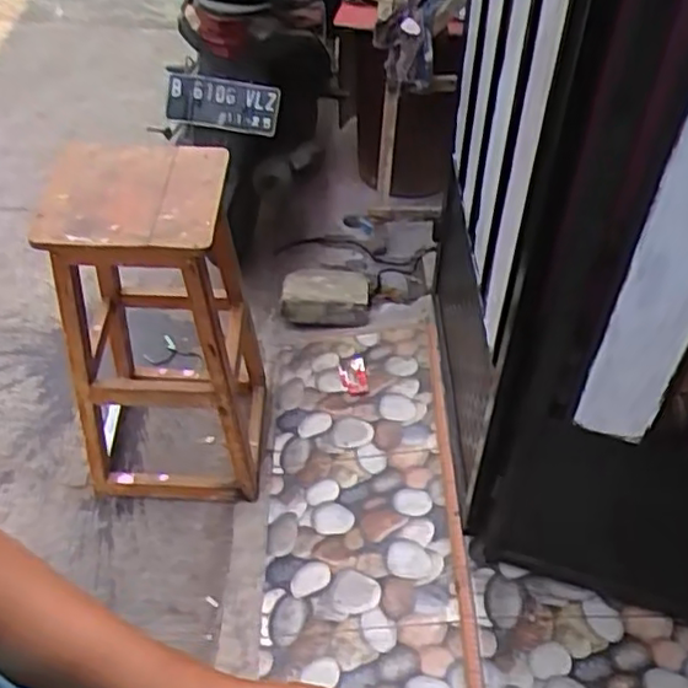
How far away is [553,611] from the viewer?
54.00 inches

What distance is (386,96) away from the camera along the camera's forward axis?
2071 millimetres

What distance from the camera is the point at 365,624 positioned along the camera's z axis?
142.3cm

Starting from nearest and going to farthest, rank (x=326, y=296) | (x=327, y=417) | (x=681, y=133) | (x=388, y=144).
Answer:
1. (x=681, y=133)
2. (x=327, y=417)
3. (x=326, y=296)
4. (x=388, y=144)

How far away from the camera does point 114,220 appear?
4.029 feet

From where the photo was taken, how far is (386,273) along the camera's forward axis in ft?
7.67

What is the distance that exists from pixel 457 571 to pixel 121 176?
3.225 feet

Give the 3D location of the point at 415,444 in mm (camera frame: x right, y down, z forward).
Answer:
(163, 228, 1676)

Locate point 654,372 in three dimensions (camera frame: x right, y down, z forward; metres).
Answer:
(0.406, 0.038, 0.966)

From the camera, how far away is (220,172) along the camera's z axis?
1.35m

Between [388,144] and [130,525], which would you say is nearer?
[130,525]

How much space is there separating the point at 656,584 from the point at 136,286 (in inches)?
46.31

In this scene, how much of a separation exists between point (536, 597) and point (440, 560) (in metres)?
0.19

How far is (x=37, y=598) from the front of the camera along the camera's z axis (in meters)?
0.45

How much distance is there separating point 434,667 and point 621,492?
0.47 m

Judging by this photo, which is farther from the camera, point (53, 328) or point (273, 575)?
point (53, 328)

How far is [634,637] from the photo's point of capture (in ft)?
4.39

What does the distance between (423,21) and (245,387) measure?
40.70 inches

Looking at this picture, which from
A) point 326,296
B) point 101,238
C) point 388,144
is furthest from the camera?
point 388,144

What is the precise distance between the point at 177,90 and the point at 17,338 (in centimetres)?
84.5

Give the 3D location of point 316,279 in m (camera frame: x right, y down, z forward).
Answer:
(-0.079, -0.183, 2.096)

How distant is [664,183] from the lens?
789mm

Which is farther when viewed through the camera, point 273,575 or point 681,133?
point 273,575
